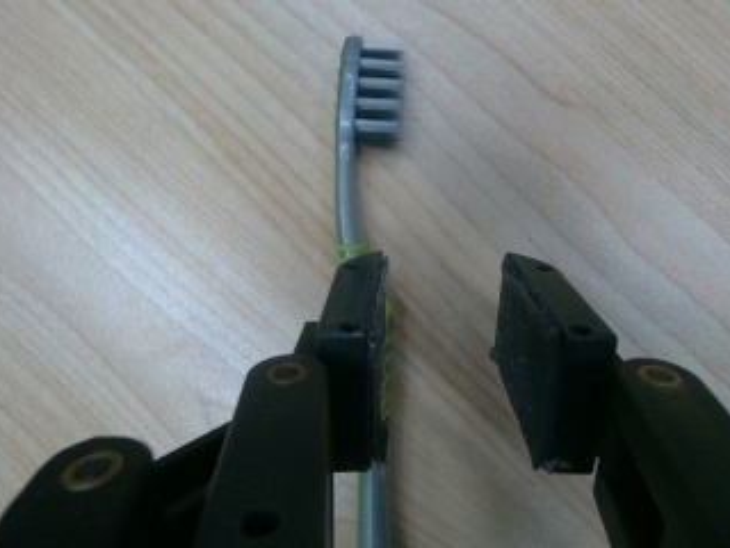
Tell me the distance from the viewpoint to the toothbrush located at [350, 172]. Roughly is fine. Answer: Roughly 0.13m.
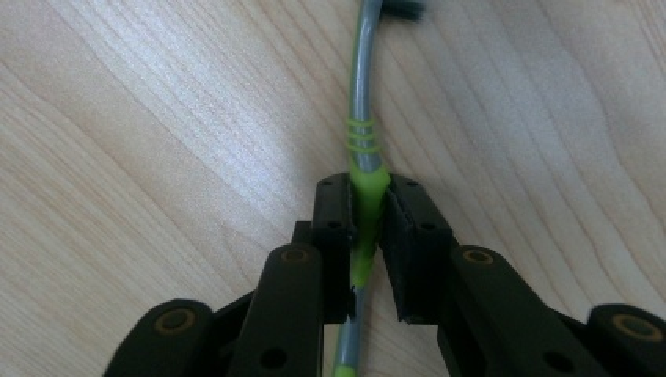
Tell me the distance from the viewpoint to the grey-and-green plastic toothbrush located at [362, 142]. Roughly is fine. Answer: Roughly 0.09m.
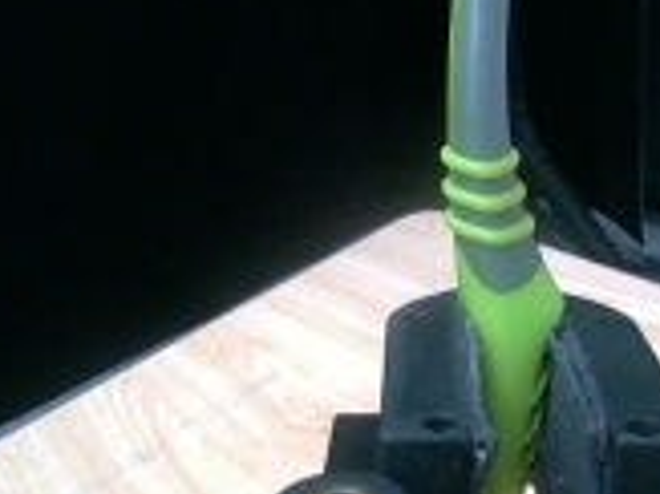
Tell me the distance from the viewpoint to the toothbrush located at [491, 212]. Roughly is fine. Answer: Roughly 0.09m.
